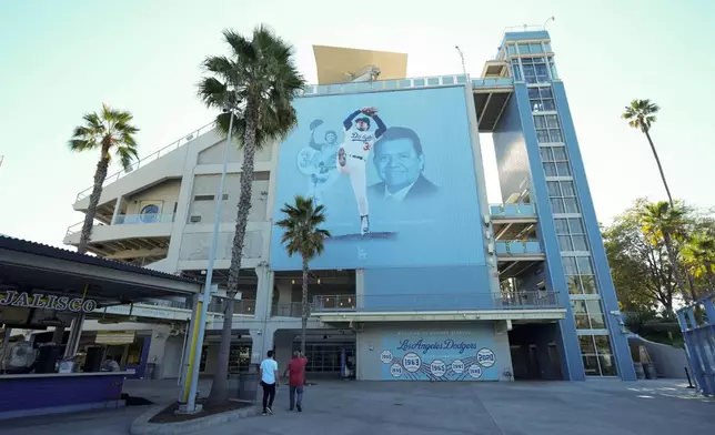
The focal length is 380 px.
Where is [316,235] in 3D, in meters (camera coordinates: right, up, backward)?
(-2.53, -1.15, -23.48)

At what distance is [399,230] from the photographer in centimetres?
2723

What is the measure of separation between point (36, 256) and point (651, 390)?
2259 centimetres

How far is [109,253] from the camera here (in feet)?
112

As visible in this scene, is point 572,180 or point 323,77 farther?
point 323,77

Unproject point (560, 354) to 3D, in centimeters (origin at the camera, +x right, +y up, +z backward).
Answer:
(1329, -899, -2462)

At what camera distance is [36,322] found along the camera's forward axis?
13.9 meters

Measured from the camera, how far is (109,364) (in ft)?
40.4

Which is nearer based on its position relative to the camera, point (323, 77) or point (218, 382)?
point (218, 382)

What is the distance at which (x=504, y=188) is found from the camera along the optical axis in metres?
35.0

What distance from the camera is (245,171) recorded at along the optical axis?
1345cm

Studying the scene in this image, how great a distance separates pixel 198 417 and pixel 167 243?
2697cm

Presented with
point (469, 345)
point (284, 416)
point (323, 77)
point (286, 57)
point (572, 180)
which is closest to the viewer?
point (284, 416)

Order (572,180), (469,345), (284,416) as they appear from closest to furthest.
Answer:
(284,416)
(469,345)
(572,180)

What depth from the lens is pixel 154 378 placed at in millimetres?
26016

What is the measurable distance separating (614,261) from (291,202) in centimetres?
3353

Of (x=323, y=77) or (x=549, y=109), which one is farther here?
(x=323, y=77)

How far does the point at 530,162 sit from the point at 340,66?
2168 centimetres

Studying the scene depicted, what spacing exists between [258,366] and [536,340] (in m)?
21.6

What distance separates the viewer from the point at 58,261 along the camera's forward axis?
26.9 ft

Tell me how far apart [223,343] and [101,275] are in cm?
399

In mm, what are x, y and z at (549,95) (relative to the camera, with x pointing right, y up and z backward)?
(15949, 10124, -31266)

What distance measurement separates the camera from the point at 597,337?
24578 millimetres
